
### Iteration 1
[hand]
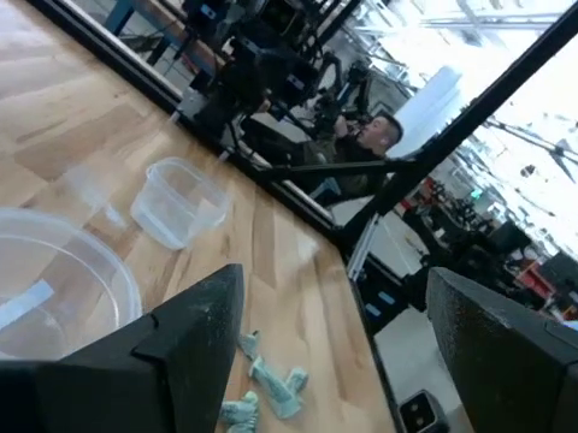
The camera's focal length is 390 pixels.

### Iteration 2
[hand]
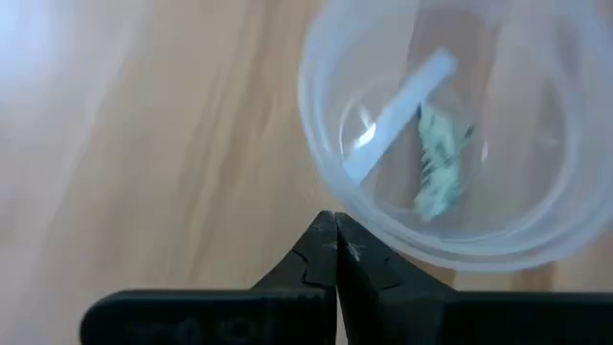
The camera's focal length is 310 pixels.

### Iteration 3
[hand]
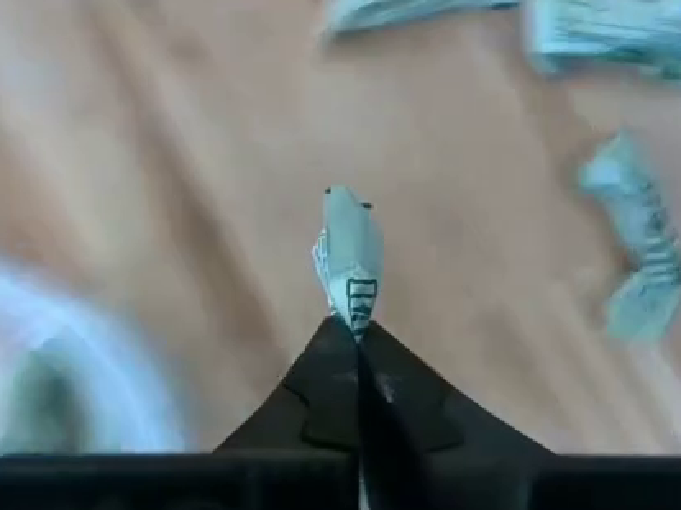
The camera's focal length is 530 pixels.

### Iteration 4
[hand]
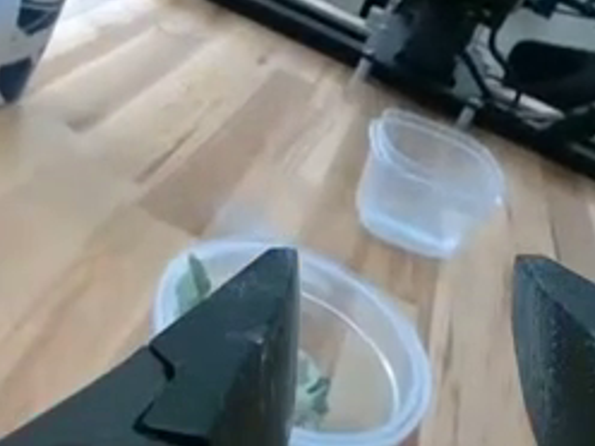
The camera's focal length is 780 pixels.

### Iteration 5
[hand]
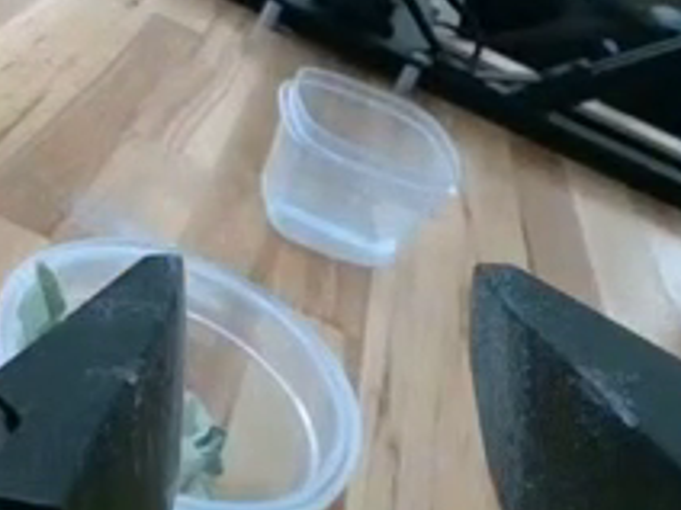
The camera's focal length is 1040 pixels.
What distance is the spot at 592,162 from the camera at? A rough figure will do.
32 inches
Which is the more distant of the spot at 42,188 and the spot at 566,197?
the spot at 566,197
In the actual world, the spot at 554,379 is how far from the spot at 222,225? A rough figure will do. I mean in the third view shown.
4 inches
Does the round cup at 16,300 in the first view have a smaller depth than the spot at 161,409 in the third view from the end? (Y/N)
N
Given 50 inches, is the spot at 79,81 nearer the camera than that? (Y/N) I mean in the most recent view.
Y
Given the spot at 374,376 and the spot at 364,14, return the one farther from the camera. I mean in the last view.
the spot at 364,14
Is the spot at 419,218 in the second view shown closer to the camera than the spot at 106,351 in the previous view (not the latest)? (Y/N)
Y
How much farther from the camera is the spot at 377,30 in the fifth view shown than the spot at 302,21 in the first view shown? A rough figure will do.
9 inches
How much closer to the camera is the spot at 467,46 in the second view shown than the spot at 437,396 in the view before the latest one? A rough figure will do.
8 inches
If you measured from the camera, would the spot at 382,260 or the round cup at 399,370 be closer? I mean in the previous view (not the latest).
the round cup at 399,370
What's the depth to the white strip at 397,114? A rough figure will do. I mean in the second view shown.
6 inches
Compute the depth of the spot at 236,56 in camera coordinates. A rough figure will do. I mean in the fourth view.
26 inches
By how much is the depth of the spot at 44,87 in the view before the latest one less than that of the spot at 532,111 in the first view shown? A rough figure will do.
129 inches
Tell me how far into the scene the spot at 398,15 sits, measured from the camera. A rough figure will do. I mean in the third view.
6 inches
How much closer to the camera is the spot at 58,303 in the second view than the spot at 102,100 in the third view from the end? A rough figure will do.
1 inch
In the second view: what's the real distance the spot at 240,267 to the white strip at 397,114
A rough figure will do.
4 inches
